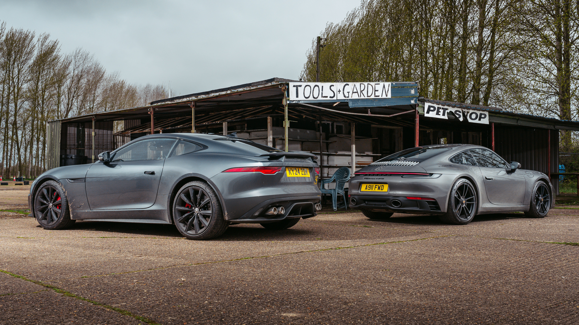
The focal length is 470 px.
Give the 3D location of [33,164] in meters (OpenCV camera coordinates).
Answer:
(-21.90, 0.15, 39.84)

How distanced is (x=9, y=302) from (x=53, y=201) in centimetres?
400

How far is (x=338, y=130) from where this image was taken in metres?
13.9

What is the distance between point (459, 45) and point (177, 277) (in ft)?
68.9

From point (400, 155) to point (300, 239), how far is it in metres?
3.13

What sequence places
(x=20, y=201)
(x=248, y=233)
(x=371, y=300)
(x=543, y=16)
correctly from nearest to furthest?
(x=371, y=300)
(x=248, y=233)
(x=20, y=201)
(x=543, y=16)

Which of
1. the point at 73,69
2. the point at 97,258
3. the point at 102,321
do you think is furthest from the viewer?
the point at 73,69

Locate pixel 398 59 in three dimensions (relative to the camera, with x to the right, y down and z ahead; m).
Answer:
(5.32, -5.08, 22.86)

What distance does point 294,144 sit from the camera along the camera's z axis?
12.3m

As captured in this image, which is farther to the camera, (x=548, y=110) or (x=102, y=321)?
(x=548, y=110)

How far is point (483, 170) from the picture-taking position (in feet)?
23.9

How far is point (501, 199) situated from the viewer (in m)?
7.47

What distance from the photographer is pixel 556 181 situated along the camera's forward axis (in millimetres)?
16453

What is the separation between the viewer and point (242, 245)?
481cm

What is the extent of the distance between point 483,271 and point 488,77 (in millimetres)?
19597

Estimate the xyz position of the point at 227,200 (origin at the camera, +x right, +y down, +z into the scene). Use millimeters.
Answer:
(-659, 408, 4945)

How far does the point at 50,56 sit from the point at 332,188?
32861 mm

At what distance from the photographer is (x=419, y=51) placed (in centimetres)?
2222

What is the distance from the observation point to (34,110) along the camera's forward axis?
119ft

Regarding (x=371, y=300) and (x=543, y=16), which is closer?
(x=371, y=300)

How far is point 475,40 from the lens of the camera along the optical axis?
21.2 metres

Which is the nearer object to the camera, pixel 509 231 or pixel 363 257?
pixel 363 257

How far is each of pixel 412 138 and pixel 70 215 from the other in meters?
12.8
